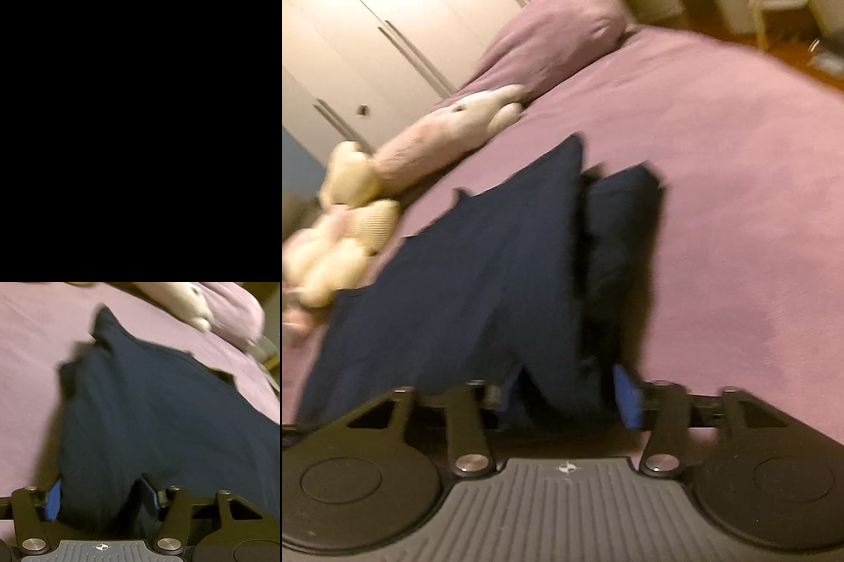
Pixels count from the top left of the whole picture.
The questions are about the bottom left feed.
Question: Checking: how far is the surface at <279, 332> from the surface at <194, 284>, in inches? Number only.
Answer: 89.5

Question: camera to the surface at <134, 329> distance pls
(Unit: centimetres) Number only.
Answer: 49.7

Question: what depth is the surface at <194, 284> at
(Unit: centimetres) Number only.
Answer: 77.5

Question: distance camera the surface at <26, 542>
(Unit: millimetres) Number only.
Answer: 57

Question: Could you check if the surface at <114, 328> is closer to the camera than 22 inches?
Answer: yes

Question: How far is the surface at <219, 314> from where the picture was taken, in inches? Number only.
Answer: 31.9

